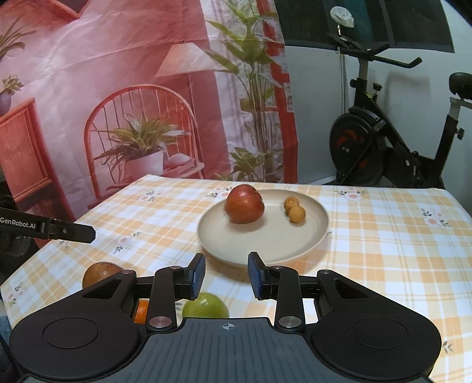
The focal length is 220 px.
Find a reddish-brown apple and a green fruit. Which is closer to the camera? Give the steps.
Reddish-brown apple: at (244, 206), depth ~ 32.9 cm
Green fruit: at (207, 306), depth ~ 18.3 cm
Depths: 18.3 < 32.9
Closer to the camera: green fruit
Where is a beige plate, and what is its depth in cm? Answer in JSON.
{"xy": [279, 241], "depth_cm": 30.6}
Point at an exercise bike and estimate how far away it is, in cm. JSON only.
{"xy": [361, 154], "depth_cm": 109.4}
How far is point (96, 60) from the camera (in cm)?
50.9
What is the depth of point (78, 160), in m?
0.611
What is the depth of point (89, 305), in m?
0.057
